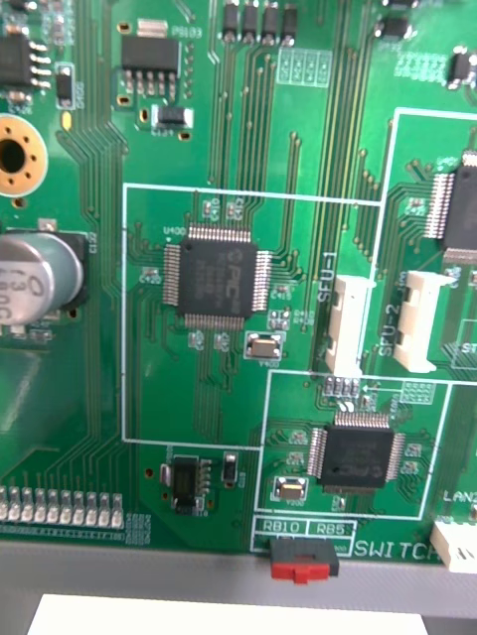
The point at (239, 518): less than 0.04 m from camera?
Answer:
No
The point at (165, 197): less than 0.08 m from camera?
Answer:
Yes
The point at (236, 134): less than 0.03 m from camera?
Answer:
No
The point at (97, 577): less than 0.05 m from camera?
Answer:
No
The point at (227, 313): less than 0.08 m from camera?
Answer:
Yes
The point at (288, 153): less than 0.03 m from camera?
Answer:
No
